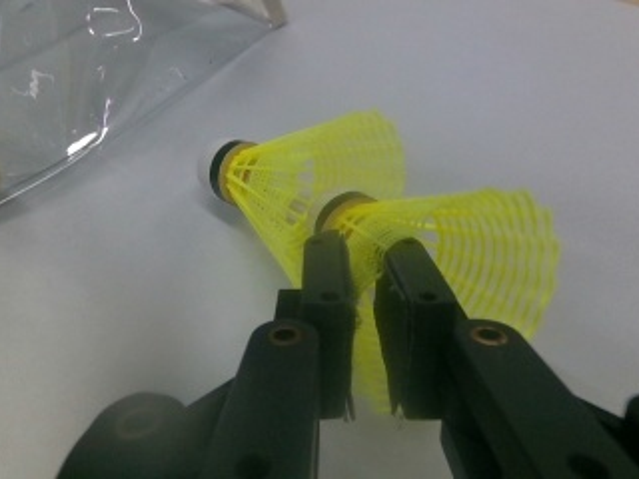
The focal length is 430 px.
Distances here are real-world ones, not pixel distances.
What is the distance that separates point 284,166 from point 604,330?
0.408 feet

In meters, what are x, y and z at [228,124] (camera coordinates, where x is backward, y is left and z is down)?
(-0.216, 0.045, -0.057)

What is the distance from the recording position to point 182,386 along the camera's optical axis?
0.479ft

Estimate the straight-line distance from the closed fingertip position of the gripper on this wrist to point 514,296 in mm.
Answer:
65

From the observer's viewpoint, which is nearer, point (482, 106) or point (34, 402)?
point (34, 402)

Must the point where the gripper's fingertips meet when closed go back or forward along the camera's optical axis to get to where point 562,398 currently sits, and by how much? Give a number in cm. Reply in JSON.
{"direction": "back", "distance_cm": 5.5}

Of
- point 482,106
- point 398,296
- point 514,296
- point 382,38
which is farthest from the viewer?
point 382,38

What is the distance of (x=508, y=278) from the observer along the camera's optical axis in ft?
0.482

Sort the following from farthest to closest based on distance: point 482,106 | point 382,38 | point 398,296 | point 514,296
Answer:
point 382,38
point 482,106
point 514,296
point 398,296

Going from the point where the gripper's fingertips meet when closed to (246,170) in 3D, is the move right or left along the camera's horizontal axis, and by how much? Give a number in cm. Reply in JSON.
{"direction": "left", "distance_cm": 3.6}

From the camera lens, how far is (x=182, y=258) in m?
0.175

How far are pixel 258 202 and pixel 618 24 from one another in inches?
8.87

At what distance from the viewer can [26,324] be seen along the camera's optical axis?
16.3 centimetres

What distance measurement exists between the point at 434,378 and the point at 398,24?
232 millimetres

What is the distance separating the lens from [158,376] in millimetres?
149

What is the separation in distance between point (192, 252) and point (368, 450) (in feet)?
0.325

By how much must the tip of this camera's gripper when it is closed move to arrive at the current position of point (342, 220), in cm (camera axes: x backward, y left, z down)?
(-1.6, 0.2, -1.4)

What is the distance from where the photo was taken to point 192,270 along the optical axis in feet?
0.562

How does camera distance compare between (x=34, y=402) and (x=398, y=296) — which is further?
(x=34, y=402)

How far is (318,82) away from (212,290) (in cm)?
12.7

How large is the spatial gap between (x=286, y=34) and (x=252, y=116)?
0.234 feet

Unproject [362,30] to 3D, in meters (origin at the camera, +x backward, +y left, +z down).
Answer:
(-0.252, -0.025, -0.122)

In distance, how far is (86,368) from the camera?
0.152 meters

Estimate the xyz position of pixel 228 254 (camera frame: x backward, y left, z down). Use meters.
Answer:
(-0.174, 0.036, 0.006)

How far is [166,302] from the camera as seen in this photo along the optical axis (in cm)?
16.4

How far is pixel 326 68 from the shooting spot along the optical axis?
235mm

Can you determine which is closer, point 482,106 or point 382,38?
point 482,106
